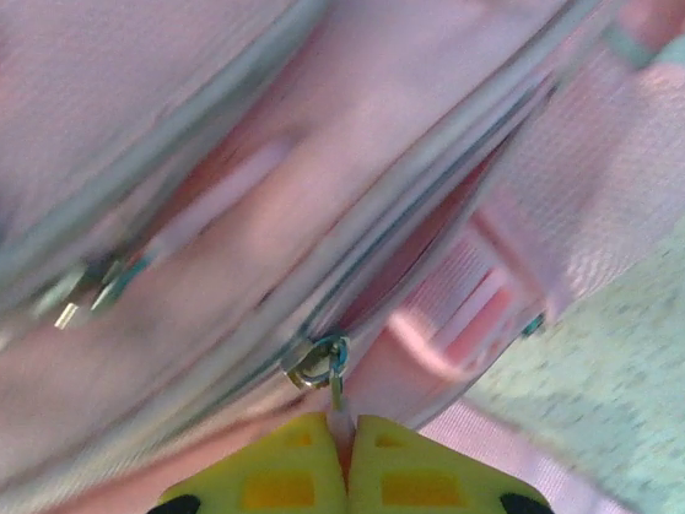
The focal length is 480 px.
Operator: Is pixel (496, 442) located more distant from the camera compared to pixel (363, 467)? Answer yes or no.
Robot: yes
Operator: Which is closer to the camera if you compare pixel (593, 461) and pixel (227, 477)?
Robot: The closer one is pixel (227, 477).
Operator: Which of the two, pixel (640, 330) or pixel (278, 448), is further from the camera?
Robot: I think pixel (640, 330).
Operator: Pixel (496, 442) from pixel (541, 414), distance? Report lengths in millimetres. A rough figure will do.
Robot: About 22 millimetres.
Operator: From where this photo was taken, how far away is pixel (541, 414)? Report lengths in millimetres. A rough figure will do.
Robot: Depth: 193 millimetres.
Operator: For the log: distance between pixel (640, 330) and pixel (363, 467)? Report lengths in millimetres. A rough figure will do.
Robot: I'd say 175 millimetres.
